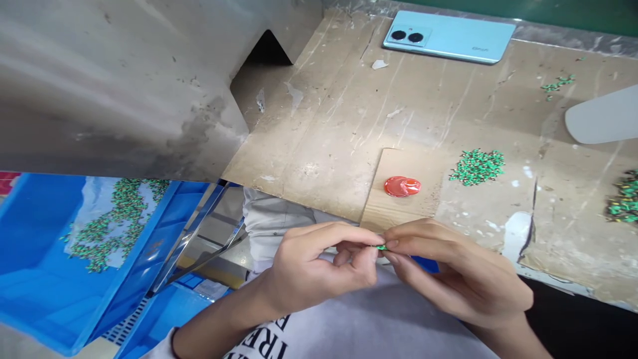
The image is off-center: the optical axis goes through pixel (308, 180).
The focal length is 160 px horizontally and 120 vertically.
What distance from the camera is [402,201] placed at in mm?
215

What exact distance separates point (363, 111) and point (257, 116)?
0.536 ft

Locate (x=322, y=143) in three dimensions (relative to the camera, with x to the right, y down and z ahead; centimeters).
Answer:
(2.1, -7.5, 23.6)

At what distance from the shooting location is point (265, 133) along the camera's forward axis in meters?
0.245

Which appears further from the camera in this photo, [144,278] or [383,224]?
[144,278]

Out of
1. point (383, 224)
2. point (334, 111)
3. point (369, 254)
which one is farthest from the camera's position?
point (334, 111)

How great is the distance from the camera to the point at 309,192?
0.759ft

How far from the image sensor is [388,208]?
216 mm

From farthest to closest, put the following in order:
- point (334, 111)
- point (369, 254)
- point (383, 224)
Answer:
point (334, 111)
point (383, 224)
point (369, 254)

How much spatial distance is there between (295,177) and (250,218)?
263 millimetres

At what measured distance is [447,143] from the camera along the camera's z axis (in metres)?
0.219

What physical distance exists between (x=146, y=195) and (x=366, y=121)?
726 mm

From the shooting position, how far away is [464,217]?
0.210 metres

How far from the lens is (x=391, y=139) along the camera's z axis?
0.226m

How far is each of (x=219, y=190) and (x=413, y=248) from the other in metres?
0.514

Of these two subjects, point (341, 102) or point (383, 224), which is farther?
point (341, 102)

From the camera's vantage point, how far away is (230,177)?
0.802 feet

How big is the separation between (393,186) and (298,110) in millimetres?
201

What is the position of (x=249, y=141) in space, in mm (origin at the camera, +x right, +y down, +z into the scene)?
(-95, -82, 246)

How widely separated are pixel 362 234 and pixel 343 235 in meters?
0.017

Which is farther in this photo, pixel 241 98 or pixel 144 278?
pixel 144 278

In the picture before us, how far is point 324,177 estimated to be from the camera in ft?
0.757

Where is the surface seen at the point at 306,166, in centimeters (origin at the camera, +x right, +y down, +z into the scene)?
(-0.4, -2.8, 23.4)
